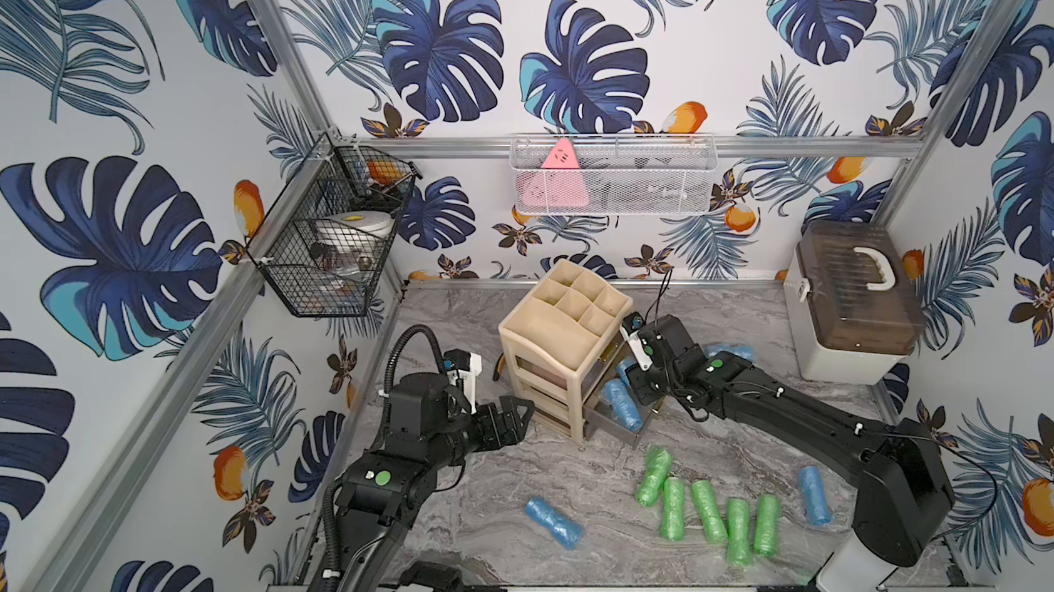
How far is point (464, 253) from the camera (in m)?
1.22
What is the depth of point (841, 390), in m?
1.04
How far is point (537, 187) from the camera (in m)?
0.90
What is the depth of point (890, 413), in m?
1.06
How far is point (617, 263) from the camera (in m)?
1.26
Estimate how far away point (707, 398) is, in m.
0.61
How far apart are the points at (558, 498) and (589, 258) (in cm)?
62.5
